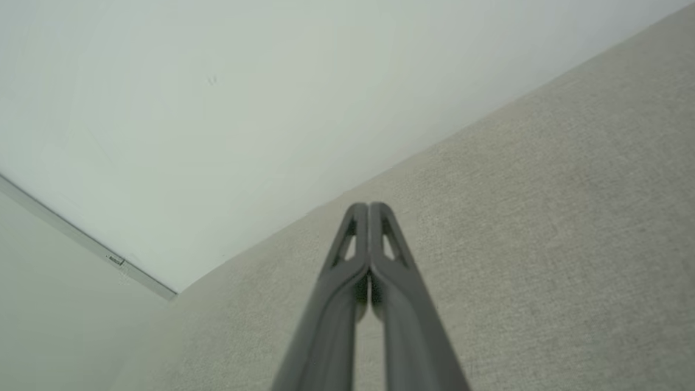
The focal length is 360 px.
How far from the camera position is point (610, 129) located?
0.922 ft

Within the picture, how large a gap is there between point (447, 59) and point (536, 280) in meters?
0.451

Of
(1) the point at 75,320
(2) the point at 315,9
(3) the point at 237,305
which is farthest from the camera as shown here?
(1) the point at 75,320

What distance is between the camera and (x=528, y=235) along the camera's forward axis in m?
0.260

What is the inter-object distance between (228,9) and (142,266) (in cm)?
79.8

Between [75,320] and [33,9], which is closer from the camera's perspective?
[33,9]

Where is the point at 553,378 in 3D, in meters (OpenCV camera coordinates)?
(0.112, 0.100, 0.188)

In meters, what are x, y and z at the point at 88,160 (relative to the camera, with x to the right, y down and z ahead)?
(-0.599, -0.082, 0.847)

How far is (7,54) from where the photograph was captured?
718mm

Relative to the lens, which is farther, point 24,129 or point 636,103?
point 24,129

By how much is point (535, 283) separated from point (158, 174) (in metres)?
0.831

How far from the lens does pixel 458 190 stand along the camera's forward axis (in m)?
0.358

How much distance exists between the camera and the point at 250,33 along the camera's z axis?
0.613 metres

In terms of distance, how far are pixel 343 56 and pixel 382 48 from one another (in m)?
0.068

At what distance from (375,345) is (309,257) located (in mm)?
206

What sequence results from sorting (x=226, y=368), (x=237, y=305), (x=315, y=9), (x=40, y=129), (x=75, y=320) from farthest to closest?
1. (x=75, y=320)
2. (x=40, y=129)
3. (x=315, y=9)
4. (x=237, y=305)
5. (x=226, y=368)

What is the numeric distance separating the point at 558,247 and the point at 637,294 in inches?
2.20

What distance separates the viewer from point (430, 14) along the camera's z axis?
0.548m

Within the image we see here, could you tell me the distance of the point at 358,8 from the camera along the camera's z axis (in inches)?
22.10

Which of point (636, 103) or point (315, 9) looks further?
point (315, 9)

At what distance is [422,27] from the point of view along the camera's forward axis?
0.562m

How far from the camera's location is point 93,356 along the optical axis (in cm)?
97.6

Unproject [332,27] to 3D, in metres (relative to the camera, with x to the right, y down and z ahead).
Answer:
(-0.024, -0.274, 0.585)
